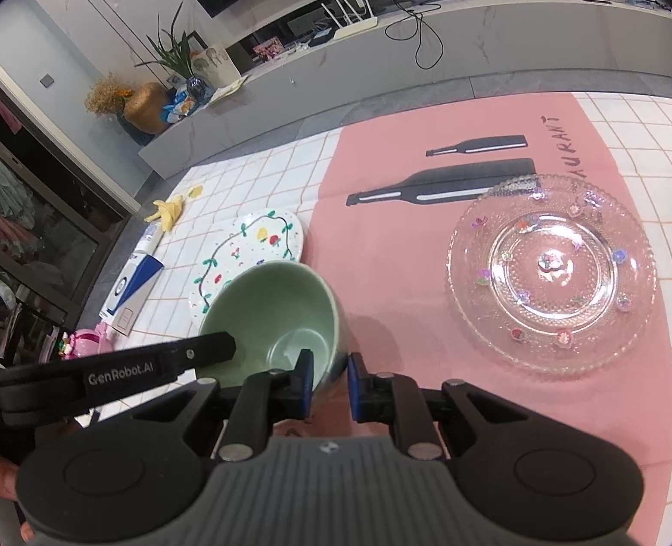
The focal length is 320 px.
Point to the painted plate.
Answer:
[250, 255]

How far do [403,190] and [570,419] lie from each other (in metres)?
0.218

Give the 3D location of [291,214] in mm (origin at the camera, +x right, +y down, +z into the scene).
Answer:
(-42, -56, 306)

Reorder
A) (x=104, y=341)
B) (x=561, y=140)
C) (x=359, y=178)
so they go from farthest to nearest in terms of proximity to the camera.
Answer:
(x=104, y=341) → (x=359, y=178) → (x=561, y=140)

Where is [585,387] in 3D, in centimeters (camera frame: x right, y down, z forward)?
(13.8, 6.1, 13.0)

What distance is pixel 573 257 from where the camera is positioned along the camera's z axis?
17.0 centimetres

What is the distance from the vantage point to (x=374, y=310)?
22.2 centimetres

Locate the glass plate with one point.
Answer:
(550, 273)

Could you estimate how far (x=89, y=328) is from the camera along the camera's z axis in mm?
1450

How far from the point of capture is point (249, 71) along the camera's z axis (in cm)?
138.5

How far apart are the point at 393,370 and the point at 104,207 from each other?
2494 mm

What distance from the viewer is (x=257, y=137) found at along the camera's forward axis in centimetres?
152.6

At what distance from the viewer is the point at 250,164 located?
446mm

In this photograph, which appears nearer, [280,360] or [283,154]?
[280,360]

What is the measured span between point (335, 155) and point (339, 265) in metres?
0.158

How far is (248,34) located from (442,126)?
1.514 meters

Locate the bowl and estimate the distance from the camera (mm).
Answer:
[272, 311], 190 mm

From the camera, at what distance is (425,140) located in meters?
0.296

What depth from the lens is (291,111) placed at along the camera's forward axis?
1364mm

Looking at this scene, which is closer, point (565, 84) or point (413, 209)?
point (413, 209)
